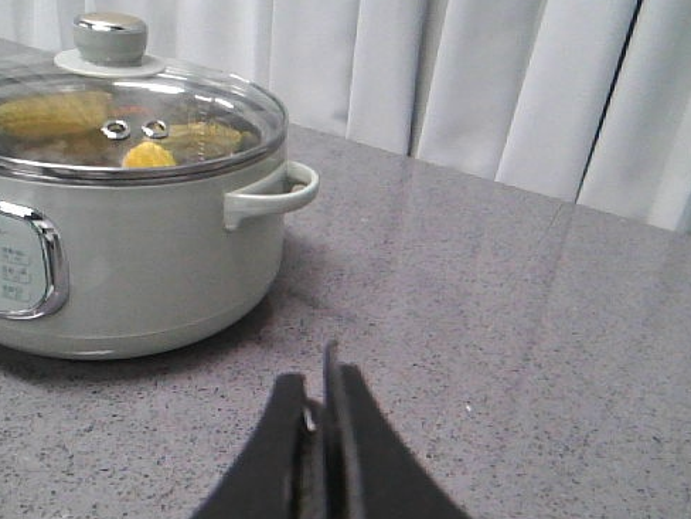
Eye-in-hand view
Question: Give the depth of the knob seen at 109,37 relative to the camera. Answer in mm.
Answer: about 429 mm

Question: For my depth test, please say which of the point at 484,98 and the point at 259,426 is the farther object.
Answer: the point at 484,98

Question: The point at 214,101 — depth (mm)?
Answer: about 495 mm

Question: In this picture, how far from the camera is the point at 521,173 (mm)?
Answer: about 802 mm

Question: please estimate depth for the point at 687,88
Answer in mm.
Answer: about 707 mm

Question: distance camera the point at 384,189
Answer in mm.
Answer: about 753 mm

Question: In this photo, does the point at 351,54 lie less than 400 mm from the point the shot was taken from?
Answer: no

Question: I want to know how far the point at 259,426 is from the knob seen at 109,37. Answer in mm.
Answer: about 396 mm

